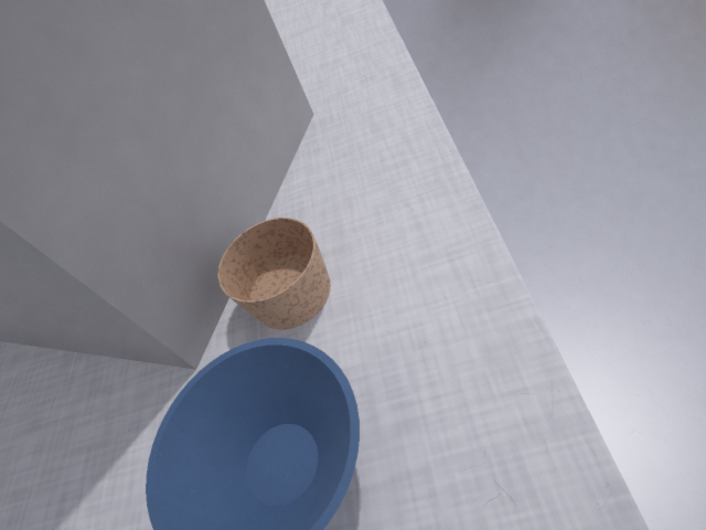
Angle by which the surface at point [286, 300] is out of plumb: 5°
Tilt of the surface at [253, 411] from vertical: 40°
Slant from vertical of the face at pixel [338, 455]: 38°
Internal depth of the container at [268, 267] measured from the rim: 3.5 cm
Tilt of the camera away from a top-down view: 41°
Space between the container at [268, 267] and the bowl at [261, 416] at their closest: 2.6 cm
